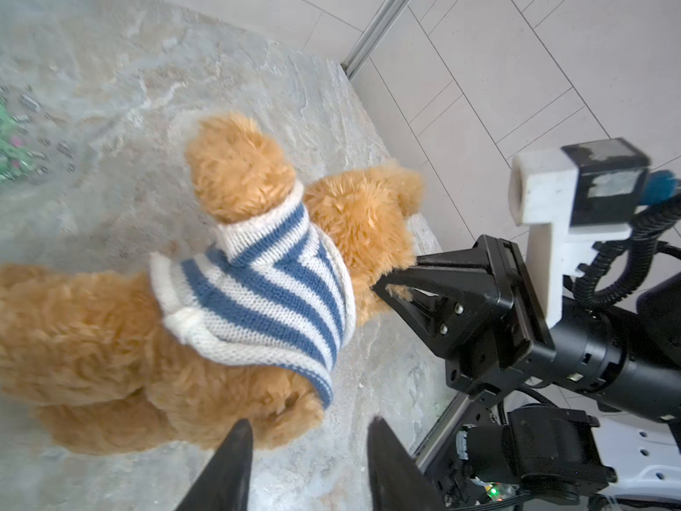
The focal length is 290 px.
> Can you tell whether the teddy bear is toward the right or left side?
left
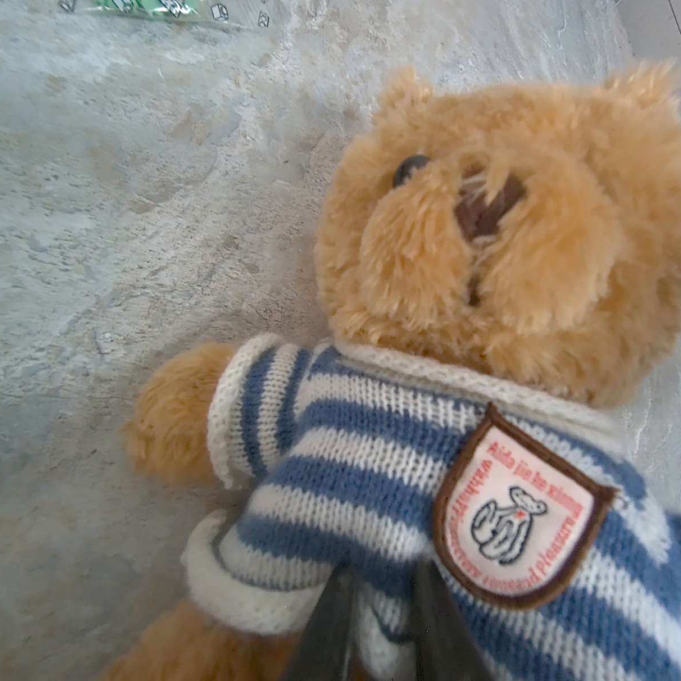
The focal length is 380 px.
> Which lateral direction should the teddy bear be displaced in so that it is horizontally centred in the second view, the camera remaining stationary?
left
